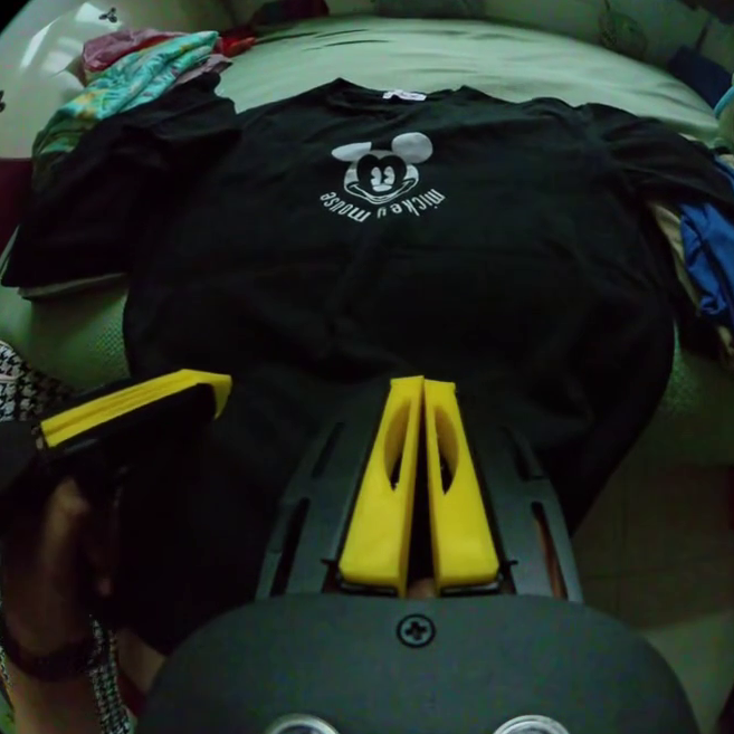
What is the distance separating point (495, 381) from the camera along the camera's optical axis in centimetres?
20.3

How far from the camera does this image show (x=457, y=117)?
0.315 m

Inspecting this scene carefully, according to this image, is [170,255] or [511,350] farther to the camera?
[170,255]

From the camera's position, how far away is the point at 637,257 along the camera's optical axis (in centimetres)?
20.7

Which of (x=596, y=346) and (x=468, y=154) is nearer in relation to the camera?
(x=596, y=346)

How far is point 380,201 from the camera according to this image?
28.3cm

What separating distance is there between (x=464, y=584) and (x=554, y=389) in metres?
0.179

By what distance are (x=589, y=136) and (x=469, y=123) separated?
0.489ft

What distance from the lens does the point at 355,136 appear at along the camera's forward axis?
32.9 centimetres

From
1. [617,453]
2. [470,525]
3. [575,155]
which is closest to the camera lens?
[470,525]

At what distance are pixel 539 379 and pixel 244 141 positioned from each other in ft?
1.576

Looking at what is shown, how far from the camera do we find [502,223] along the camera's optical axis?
0.806 feet

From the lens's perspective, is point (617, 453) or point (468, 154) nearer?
point (617, 453)

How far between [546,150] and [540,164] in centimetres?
3.4

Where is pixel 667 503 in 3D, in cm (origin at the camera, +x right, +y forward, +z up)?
(75.2, 49.3, -34.1)

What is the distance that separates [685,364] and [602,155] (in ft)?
0.834

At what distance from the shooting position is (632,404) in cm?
18.1

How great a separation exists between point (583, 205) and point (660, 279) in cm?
10.6

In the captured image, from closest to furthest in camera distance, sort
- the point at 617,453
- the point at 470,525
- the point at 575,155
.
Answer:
1. the point at 470,525
2. the point at 617,453
3. the point at 575,155

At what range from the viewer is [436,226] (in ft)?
0.845

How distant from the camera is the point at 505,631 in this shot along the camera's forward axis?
3.7cm

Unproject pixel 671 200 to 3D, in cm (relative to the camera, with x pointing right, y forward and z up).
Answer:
(29.6, 19.1, 18.3)

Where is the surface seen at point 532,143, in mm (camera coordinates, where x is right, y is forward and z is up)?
(177, 278, 267)
